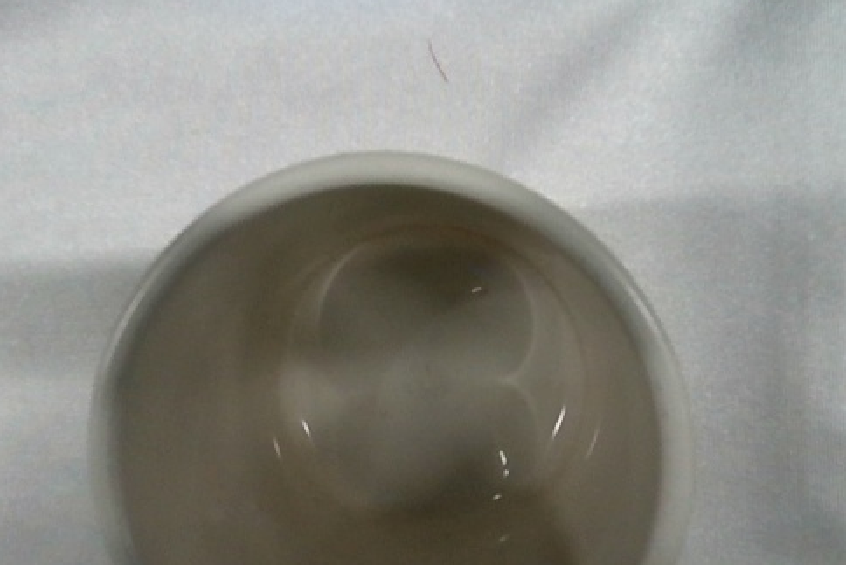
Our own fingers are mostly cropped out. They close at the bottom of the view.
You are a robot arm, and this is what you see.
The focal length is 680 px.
**Would lining up on the cloth at (100, 62) mean heading right? (yes/no)**
no

**What distance is the cup at (392, 464) from the robot's fingertips?**
3 centimeters

